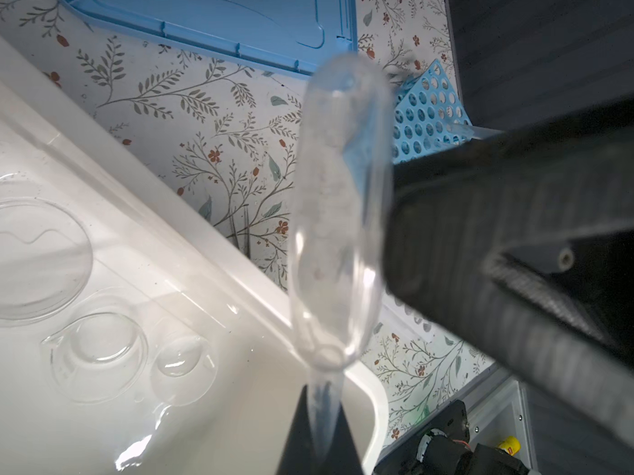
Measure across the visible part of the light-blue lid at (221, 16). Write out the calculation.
True size: about 32.9 cm
Endpoints: (77, 16), (356, 16)
Size in pixels = 356 - 77 = 279 px
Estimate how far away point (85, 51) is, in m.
0.273
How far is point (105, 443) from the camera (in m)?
0.264
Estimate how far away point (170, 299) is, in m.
0.298
